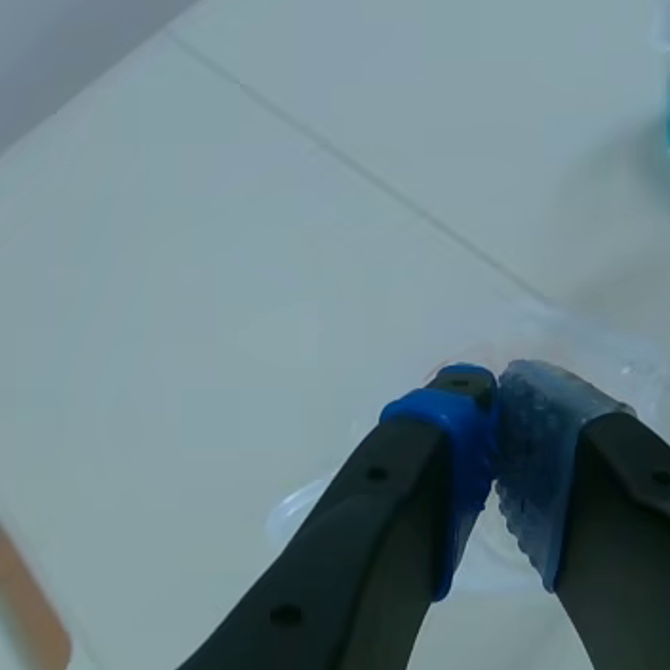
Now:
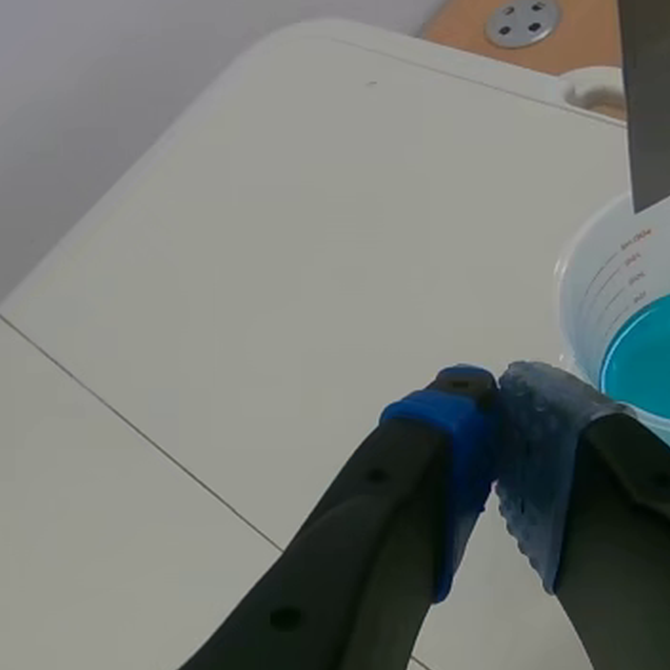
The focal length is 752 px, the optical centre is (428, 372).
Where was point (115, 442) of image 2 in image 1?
[260, 124]
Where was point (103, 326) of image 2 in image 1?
[252, 44]
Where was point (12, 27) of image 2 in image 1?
out of view
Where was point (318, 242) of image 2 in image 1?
out of view
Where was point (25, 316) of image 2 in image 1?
[183, 33]
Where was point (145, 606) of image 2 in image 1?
[281, 231]
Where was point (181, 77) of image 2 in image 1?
out of view
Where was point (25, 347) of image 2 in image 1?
[182, 55]
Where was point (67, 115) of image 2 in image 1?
out of view
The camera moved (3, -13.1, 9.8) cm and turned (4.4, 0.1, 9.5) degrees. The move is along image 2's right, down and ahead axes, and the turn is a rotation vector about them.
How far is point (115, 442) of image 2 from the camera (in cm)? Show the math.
In image 1: (260, 124)
Lens distortion: small
Without the rotation = (260, 124) rotated by (-4.4, -0.1, -9.5) degrees = (229, 217)
Parallax in y = 217 − 442 = -225 px
Pixels from centre = 217 − 372 = -155 px
Depth = (focal length × move down − pixels from centre × move ahead) ÷ parallax = (752 × (-13.1) − (-155) × 9.8) ÷ (-225) = (-9851.2 − (-1519)) ÷ (-225) = -8332.2 ÷ (-225) = 37.0 cm
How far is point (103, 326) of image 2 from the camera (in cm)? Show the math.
In image 1: (252, 44)
Lens distortion: small
Without the rotation = (252, 44) rotated by (-4.4, -0.1, -9.5) degrees = (210, 143)
Parallax in y = 143 − 326 = -183 px
Pixels from centre = 143 − 372 = -229 px
Depth = (focal length × move down − pixels from centre × move ahead) ÷ parallax = (752 × (-13.1) − (-229) × 9.8) ÷ (-183) = (-9851.2 − (-2244.2)) ÷ (-183) = -7607 ÷ (-183) = 41.6 cm
